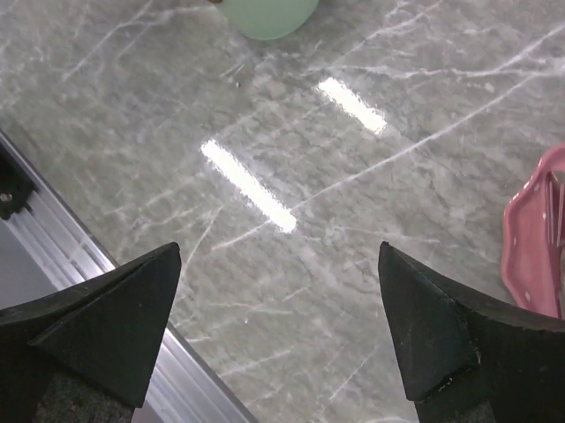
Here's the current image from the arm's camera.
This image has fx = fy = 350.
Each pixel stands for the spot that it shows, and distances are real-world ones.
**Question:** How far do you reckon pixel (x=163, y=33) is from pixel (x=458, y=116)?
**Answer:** Around 31.8cm.

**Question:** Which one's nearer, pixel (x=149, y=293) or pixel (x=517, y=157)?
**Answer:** That would be pixel (x=149, y=293).

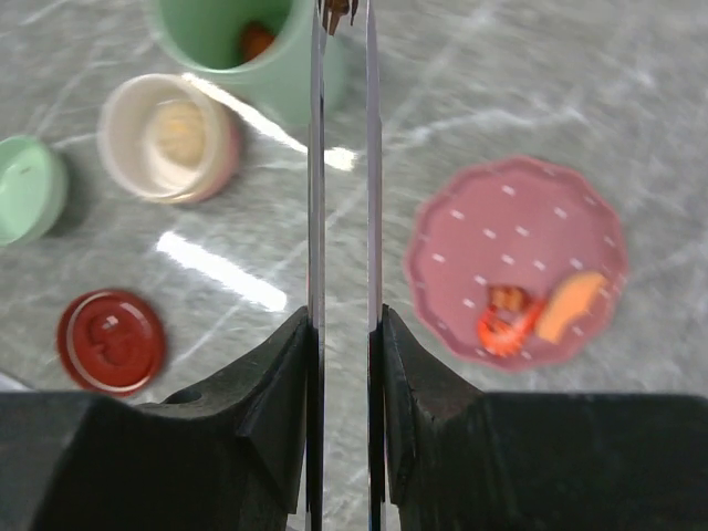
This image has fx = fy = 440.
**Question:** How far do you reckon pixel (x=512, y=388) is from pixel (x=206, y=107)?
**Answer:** Around 39.1cm.

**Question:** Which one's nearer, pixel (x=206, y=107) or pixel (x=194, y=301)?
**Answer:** That would be pixel (x=206, y=107).

